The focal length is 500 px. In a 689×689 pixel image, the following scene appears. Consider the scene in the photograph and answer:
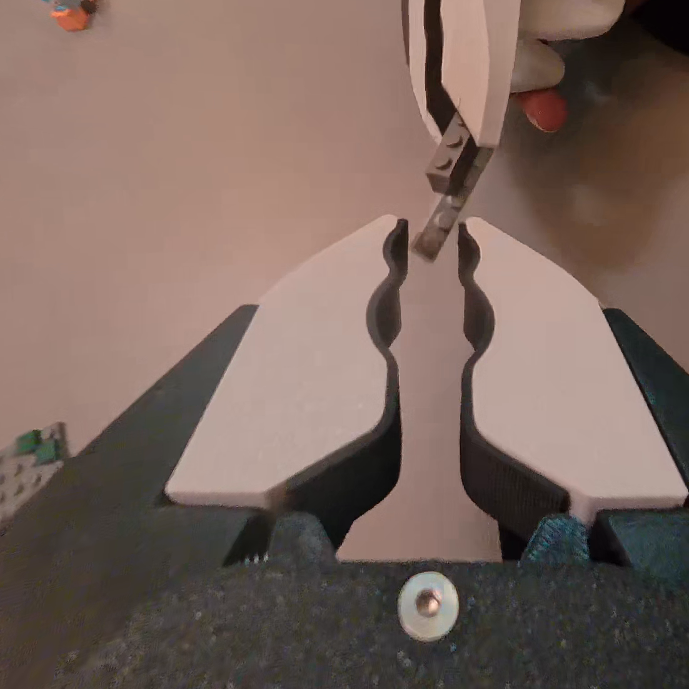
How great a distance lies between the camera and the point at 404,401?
0.207 meters

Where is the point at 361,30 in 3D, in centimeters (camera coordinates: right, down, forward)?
(0.8, -17.3, 25.6)

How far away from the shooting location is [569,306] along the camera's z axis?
0.089 metres

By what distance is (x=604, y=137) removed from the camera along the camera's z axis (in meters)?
0.199

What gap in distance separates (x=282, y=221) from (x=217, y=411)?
7.04 inches

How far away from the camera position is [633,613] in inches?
1.96

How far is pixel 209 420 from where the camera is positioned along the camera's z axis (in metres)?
0.079

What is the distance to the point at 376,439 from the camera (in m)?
0.073

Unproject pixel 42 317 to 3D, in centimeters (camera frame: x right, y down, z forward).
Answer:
(-14.2, -1.7, 27.6)

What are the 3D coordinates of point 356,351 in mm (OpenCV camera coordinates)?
(3, 1, 86)

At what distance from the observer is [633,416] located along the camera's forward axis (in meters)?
0.070

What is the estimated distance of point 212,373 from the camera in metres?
0.086

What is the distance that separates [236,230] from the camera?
25.2 centimetres
